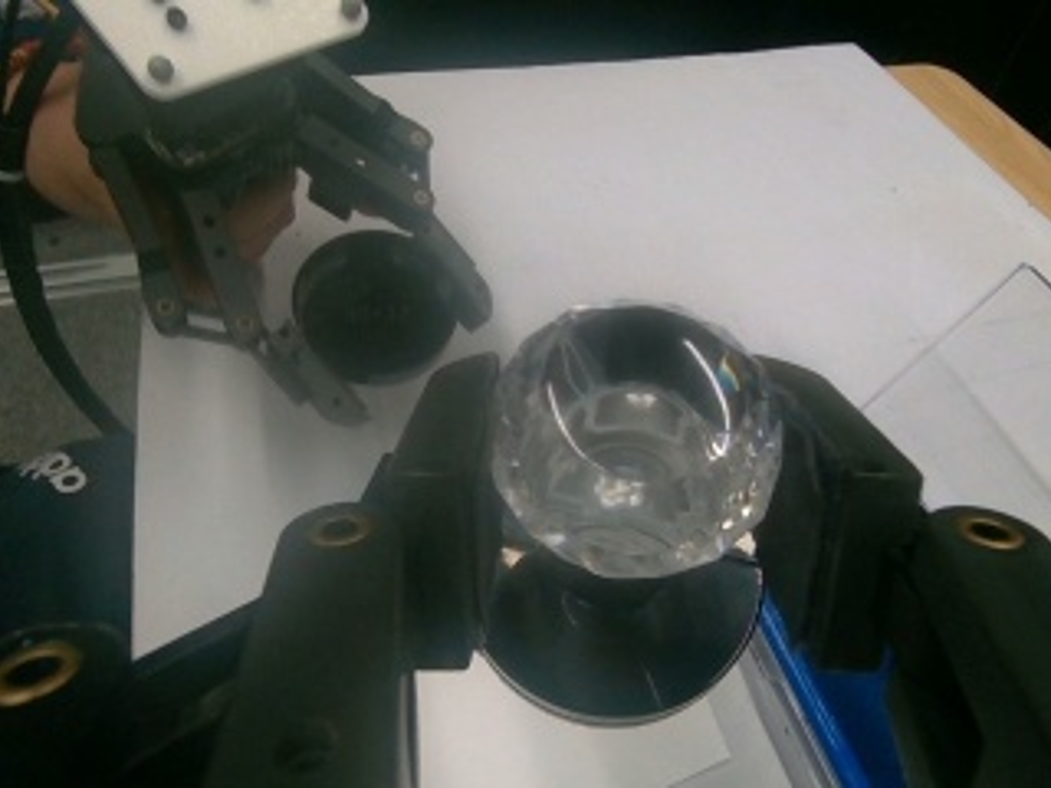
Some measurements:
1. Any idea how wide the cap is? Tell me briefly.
Around 52 mm, I'd say.
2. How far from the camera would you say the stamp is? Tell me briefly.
88 mm, roughly.
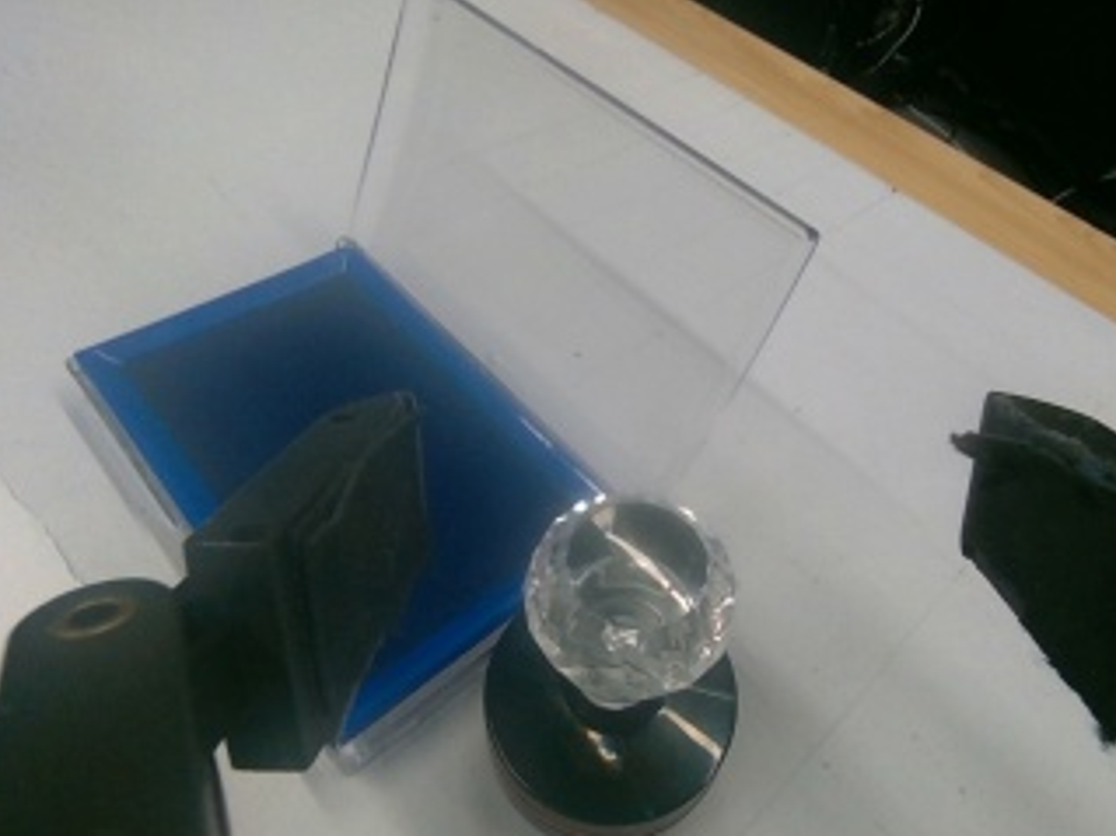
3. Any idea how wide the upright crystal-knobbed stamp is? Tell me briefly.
Around 32 mm, I'd say.
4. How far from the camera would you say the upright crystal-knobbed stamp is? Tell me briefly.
116 mm, roughly.
